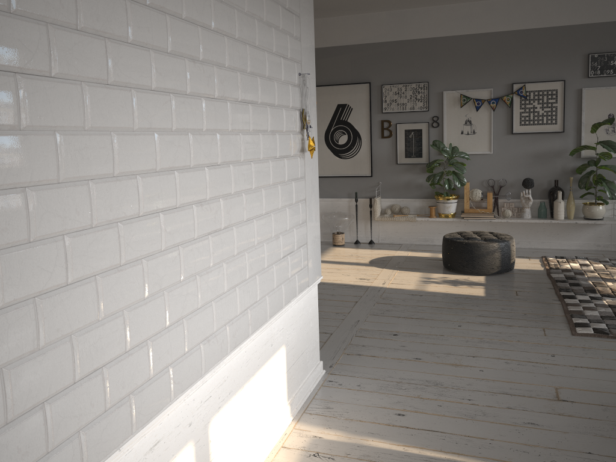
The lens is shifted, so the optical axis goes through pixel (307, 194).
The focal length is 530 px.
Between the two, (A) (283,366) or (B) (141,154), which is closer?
(B) (141,154)

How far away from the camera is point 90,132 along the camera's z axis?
4.33ft

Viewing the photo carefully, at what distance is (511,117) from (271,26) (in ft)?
15.8

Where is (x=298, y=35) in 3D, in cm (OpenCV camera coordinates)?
(-5, -82, 274)

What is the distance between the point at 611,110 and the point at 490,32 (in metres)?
1.65

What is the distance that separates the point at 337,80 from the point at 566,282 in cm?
377

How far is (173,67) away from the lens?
165cm

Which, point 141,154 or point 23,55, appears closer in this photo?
point 23,55

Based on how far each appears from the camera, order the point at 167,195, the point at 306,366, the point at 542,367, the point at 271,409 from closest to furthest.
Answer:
the point at 167,195 → the point at 271,409 → the point at 306,366 → the point at 542,367

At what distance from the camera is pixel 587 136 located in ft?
20.3

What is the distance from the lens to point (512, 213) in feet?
21.2

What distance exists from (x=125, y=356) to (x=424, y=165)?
5808 millimetres

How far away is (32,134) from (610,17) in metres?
6.57

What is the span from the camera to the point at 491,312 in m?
4.20

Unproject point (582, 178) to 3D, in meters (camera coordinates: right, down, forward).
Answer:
(3.12, -0.18, 6.05)

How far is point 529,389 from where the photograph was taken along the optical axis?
9.57 ft

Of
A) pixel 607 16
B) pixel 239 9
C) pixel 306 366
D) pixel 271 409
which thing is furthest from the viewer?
pixel 607 16

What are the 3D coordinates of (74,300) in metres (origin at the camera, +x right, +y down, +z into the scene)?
(-0.55, 0.25, 1.26)

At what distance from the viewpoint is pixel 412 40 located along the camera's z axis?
672cm

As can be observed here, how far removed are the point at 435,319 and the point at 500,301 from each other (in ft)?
2.53

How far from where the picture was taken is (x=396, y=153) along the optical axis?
694 cm

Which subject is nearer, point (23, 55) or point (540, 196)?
point (23, 55)

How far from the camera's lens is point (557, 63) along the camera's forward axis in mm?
6226
